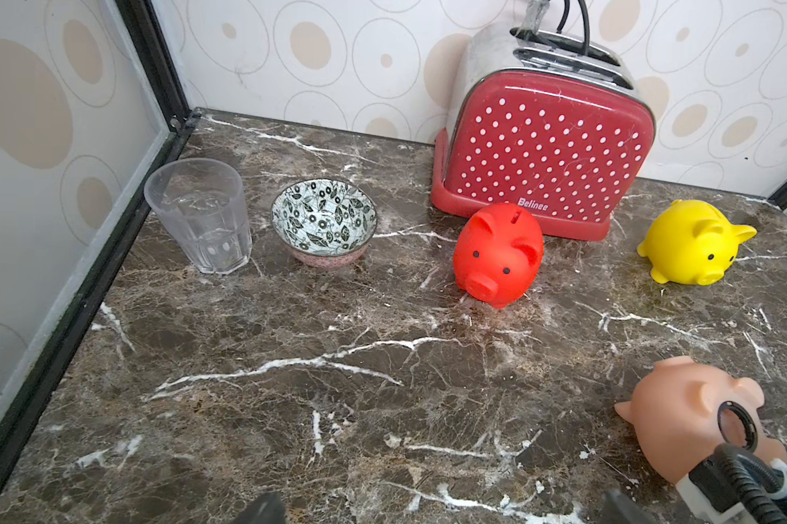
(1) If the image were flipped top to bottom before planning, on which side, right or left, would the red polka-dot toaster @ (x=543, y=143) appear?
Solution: Right
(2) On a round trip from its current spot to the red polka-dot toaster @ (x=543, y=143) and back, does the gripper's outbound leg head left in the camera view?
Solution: No
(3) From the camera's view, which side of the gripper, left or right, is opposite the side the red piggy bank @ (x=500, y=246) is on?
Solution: Left
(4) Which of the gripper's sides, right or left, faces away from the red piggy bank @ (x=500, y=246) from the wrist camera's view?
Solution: Left
